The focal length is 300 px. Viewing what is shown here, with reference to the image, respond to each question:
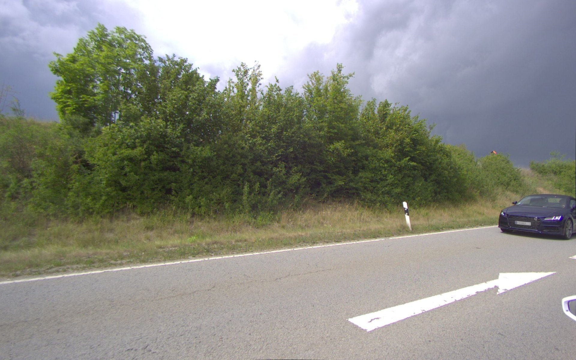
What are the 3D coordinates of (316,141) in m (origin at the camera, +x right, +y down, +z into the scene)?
(1.25, -1.85, 14.05)

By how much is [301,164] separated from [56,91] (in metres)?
9.49

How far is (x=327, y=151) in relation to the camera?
14014 mm

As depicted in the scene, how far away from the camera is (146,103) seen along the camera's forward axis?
430 inches

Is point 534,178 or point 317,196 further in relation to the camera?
point 534,178

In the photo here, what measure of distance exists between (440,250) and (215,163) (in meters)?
7.74

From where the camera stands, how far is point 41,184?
8114 mm

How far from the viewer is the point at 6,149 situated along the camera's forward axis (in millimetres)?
8644

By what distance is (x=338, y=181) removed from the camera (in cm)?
1379

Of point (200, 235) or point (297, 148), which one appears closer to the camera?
point (200, 235)

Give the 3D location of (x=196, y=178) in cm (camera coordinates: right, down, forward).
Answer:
(-340, -13, 1065)

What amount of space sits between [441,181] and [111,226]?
58.2 ft

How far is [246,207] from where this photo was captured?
10.8 m

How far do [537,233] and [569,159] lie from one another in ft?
163

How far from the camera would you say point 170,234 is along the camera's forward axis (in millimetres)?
8643

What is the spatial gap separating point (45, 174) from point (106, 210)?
5.83 feet

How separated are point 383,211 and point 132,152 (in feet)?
36.0

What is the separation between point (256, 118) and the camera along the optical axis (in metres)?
12.3

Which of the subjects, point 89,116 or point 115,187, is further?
point 89,116

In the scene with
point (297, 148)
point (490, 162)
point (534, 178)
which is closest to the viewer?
point (297, 148)

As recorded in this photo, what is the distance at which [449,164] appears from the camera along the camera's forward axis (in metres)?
19.3

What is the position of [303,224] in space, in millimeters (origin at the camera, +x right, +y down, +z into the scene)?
(512, 1546, 11237)

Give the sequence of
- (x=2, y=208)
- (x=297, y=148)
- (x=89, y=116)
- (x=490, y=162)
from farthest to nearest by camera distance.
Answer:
(x=490, y=162) → (x=297, y=148) → (x=89, y=116) → (x=2, y=208)
